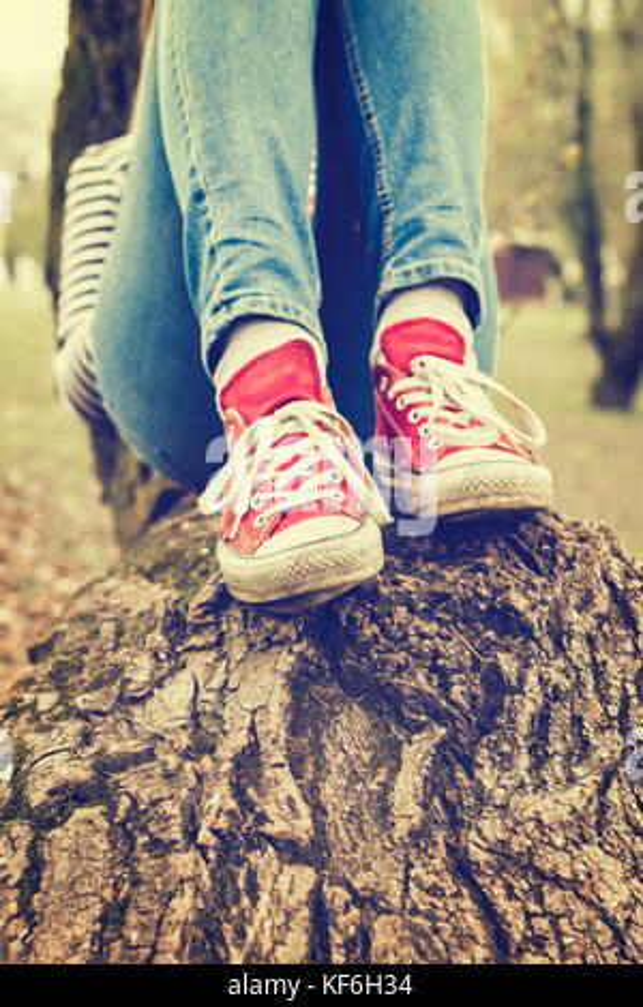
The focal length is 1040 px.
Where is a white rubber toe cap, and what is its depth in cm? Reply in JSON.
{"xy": [307, 534], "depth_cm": 62.4}
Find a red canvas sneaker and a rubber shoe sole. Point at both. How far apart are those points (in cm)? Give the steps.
Red canvas sneaker: at (292, 487), depth ≈ 65.8 cm
Rubber shoe sole: at (303, 570), depth ≈ 61.5 cm
Gap in the image plane ≈ 5.1 cm
Depth gap = 65.8 - 61.5 = 4.3 cm
Distance = sqrt(gap in the image plane^2 + depth gap^2) = sqrt(5.1^2 + 4.3^2) = 6.7 cm
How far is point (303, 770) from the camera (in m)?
0.60
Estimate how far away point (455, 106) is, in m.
0.73
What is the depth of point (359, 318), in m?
0.84
